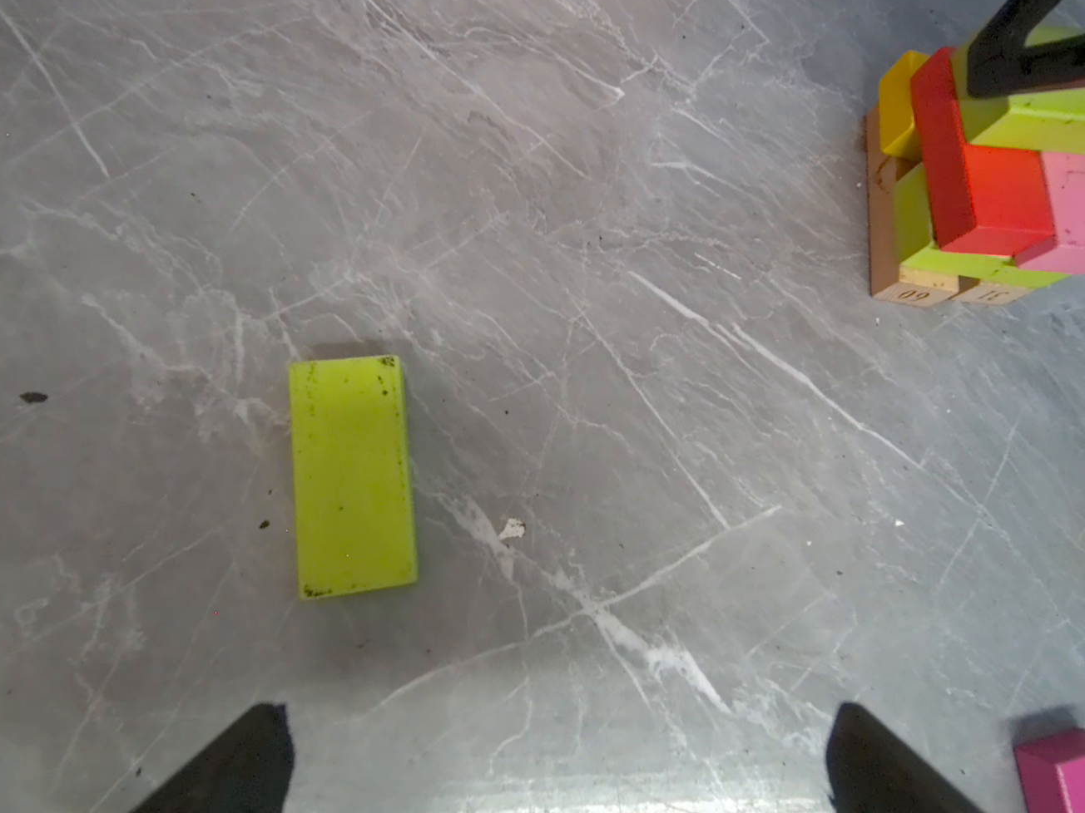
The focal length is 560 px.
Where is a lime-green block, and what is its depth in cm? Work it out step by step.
Position in the image: (349, 397)
Edge pixels: (294, 480), (409, 472)
Apparent size = √((409 − 294)² + (480 − 472)²) = 115 px
True size ≈ 3.0 cm
Depth = focal length × true size ÷ apparent size = 560 × 3.0 ÷ 115 = 14.6 cm
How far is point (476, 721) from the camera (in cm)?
16.2
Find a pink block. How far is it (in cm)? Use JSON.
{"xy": [1075, 768], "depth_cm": 17.8}
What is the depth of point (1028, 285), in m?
0.205
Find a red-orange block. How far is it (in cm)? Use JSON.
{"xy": [987, 183], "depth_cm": 17.3}
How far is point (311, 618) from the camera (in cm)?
15.9
